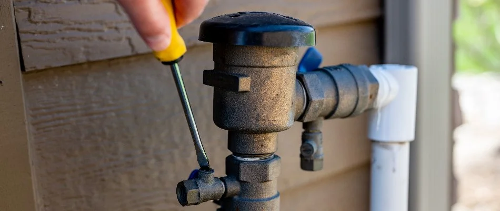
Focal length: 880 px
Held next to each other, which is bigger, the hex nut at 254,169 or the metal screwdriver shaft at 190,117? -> metal screwdriver shaft
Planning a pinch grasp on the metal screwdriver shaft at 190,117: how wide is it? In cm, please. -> 0.5
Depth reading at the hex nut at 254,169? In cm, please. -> 58.7
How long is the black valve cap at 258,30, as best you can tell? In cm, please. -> 7.2
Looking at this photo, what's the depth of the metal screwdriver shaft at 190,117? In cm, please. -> 56.6
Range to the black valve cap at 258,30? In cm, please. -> 54.6
